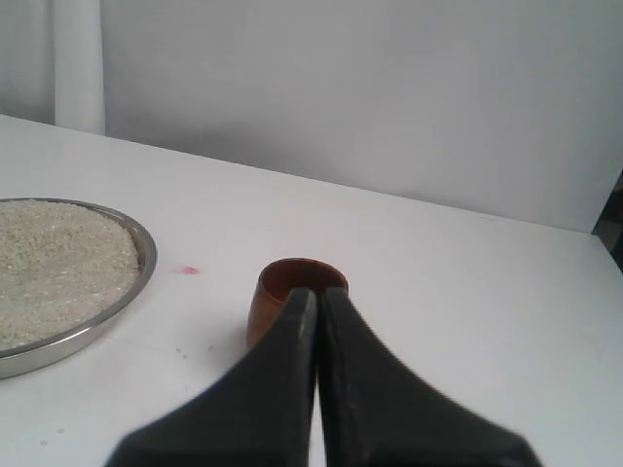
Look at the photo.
Weighing the point at (20, 359) against the point at (90, 253) for camera distance, the nearer is the point at (20, 359).
The depth of the steel plate seen at (147, 254) is 0.436m.
The direct distance between the point at (90, 253) and the steel plate seen at (147, 254) works out to 0.053m.
